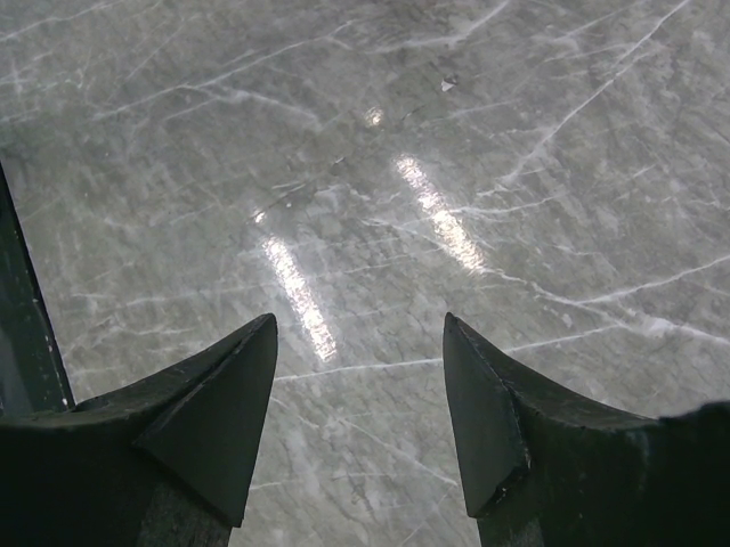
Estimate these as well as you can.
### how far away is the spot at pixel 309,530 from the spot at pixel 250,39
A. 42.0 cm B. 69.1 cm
A

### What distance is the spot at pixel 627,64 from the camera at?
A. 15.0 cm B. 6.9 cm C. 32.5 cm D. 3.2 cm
C

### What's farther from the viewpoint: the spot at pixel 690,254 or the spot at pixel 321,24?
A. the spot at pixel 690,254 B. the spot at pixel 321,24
B

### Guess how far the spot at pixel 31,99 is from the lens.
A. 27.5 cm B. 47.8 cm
B

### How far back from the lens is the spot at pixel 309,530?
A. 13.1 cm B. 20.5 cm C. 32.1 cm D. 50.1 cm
C

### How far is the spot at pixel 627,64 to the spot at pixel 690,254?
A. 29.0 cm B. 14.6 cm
B

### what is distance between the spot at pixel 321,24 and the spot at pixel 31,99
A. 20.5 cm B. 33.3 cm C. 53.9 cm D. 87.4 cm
B

